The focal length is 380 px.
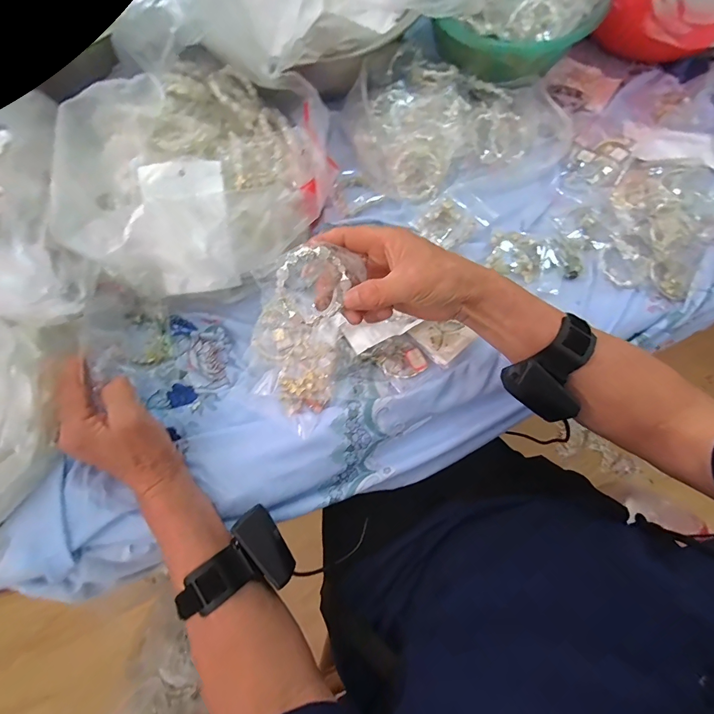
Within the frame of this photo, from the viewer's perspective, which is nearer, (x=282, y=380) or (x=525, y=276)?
(x=282, y=380)

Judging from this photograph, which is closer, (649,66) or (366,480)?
(366,480)

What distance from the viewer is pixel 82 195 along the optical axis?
320 mm

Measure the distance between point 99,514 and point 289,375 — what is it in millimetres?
211

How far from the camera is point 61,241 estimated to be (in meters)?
0.30

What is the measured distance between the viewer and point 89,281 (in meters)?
0.35

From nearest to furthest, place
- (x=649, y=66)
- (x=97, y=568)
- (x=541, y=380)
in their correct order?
1. (x=541, y=380)
2. (x=97, y=568)
3. (x=649, y=66)

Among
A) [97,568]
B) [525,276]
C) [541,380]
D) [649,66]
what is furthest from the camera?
[649,66]

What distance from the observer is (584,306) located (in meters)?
0.43

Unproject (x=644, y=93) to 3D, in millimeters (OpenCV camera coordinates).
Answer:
(413, -379, 542)

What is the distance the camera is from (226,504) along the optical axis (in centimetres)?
37.5

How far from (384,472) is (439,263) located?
227mm

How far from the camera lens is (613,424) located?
1.140ft

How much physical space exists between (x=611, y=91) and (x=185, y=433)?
73.6cm

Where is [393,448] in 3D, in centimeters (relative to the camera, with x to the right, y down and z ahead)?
(4.2, 10.3, 42.8)

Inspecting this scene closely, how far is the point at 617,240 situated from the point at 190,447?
21.16 inches

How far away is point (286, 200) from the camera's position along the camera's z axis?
1.308ft

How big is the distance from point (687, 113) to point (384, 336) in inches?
22.04

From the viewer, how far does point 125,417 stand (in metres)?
0.32

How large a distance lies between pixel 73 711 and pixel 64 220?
62.07 inches

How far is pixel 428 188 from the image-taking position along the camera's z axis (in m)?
0.48

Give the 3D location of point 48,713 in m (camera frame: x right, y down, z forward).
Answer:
(-0.914, 1.057, 1.116)

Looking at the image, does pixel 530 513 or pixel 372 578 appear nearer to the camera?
pixel 530 513
